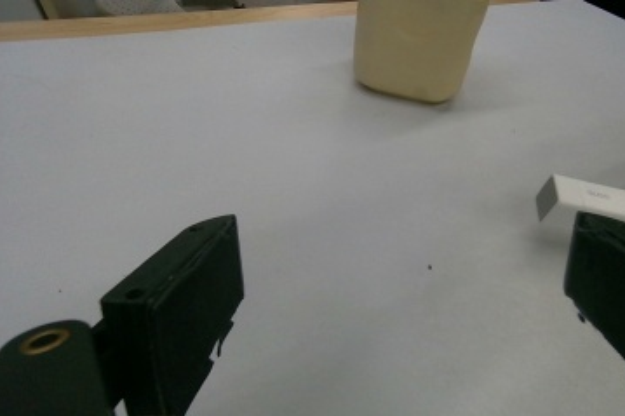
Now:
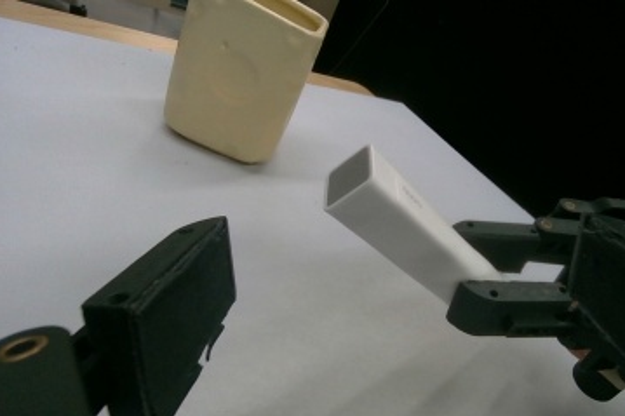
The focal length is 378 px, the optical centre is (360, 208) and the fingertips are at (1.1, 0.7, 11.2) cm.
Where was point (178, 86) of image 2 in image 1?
[363, 41]
